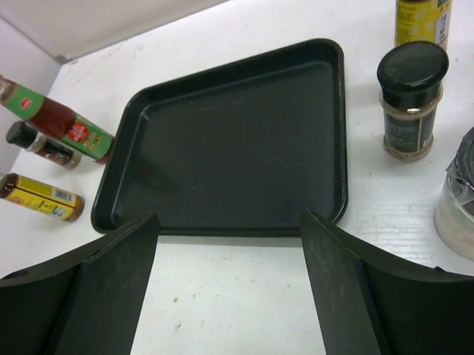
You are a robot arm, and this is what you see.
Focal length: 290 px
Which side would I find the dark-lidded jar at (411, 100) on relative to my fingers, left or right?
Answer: right
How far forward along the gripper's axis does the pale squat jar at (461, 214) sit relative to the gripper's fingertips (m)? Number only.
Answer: 0.010
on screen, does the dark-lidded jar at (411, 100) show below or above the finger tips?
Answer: above
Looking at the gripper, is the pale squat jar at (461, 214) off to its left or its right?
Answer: right
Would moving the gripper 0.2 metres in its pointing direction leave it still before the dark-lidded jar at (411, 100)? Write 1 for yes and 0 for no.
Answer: 0
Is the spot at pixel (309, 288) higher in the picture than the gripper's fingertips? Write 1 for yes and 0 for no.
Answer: 0
